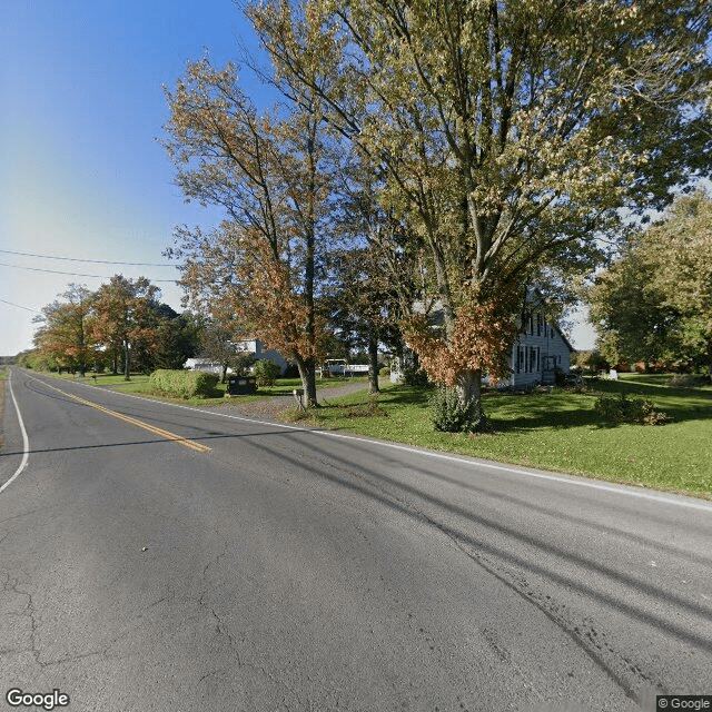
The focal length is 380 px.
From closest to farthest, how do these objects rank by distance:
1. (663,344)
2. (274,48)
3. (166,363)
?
(274,48), (663,344), (166,363)

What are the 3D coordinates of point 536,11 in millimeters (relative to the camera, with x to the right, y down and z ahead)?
(4194, -7988, 8758)

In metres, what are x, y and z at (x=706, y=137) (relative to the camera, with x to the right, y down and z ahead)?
(9.58, -5.97, 10.30)

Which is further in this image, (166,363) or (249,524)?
(166,363)

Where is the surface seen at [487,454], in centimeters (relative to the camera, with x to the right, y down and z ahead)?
(326, 243, 933)

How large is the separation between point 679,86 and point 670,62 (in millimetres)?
759

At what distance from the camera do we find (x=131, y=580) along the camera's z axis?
400 centimetres

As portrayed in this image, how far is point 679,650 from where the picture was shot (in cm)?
279

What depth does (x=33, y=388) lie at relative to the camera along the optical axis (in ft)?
123

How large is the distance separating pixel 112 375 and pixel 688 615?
244 ft

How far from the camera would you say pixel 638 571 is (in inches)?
153

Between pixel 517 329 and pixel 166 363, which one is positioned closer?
pixel 517 329

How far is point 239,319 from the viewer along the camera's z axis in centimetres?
1725

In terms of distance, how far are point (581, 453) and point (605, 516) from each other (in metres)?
4.18

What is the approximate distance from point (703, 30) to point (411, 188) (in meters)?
7.67

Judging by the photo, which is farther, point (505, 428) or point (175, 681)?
point (505, 428)

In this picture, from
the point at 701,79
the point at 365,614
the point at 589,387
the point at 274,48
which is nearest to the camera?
the point at 365,614

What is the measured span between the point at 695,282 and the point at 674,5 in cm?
1536

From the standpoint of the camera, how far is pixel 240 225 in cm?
1839

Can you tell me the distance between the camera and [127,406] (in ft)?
72.4

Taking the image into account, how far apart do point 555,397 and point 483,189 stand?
43.7 feet

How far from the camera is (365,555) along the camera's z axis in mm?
4371

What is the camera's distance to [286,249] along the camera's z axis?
1867 centimetres
